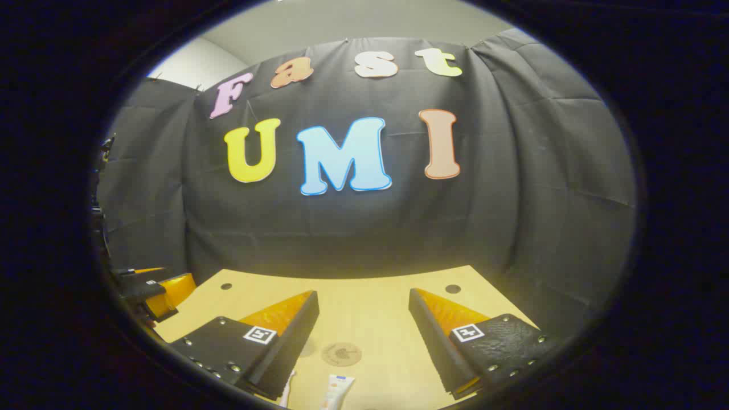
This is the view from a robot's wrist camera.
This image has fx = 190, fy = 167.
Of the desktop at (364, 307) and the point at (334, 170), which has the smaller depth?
desktop at (364, 307)
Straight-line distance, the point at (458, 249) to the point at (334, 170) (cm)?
65.3
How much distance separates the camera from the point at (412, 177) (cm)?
65.4
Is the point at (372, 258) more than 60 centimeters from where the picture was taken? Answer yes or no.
Yes.
